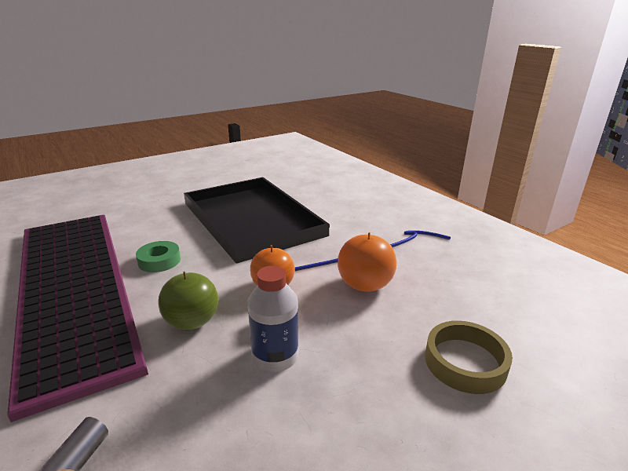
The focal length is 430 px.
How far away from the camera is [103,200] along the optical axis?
0.891 metres

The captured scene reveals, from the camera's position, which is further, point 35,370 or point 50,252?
point 50,252

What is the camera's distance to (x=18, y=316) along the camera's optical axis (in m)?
0.543

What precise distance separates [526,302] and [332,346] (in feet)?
0.947

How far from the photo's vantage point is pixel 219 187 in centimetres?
89.9

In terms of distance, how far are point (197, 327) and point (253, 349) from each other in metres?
0.093

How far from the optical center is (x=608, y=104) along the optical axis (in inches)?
88.47

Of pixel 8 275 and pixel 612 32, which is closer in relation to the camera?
pixel 8 275

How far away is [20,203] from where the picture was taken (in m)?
0.874

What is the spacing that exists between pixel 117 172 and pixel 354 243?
71.0 centimetres

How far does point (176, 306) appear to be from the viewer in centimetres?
50.7

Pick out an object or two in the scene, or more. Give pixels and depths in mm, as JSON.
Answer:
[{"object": "bottle", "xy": [273, 321], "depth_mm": 449}, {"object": "tray", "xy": [254, 217], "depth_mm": 820}, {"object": "keyboard", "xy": [71, 319], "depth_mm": 536}]

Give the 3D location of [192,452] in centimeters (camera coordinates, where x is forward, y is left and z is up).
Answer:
(39.8, 11.2, -20.1)

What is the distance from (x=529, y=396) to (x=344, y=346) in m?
0.206

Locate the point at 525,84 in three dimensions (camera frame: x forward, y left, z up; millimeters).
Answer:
(1770, -871, 622)

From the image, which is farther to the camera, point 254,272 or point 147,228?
point 147,228

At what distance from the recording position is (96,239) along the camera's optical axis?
716mm

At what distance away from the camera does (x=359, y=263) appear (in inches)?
22.71
